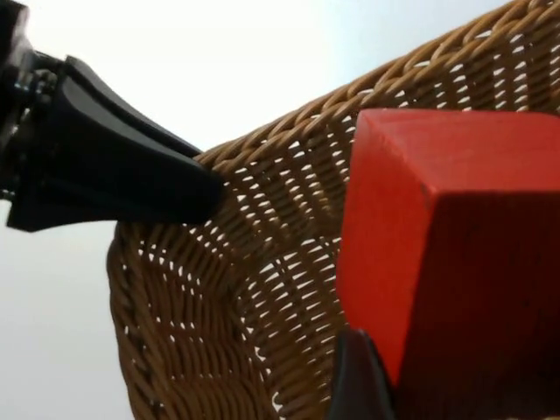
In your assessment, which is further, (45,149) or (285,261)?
(285,261)

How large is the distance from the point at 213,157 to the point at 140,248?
1.90 inches

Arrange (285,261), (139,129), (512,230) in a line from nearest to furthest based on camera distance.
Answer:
(512,230) → (139,129) → (285,261)

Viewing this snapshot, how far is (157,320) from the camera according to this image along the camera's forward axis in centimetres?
21.7

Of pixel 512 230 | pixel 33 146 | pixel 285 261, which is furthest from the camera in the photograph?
pixel 285 261

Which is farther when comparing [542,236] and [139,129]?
[139,129]

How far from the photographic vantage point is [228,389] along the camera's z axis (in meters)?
0.235

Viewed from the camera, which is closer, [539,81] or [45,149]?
[45,149]

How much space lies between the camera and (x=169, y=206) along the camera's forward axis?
20.7cm

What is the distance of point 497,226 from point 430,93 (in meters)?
0.139

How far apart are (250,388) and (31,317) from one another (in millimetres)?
267

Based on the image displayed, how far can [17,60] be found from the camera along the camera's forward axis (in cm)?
17.8

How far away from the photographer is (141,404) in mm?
193

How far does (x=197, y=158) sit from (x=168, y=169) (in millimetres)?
21

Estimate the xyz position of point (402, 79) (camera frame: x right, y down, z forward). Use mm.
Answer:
(48, -57, 210)

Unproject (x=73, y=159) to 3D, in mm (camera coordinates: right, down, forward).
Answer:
(-69, -22, 180)

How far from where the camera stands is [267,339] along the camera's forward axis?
261 millimetres

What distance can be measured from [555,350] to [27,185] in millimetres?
157

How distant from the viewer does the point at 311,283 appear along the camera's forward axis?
25.9 centimetres

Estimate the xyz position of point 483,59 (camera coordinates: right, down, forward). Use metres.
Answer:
(0.079, -0.064, 0.208)

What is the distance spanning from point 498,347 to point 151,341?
0.144 meters

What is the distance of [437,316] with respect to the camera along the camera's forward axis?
9.2 cm

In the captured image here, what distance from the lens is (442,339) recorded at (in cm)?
9.4
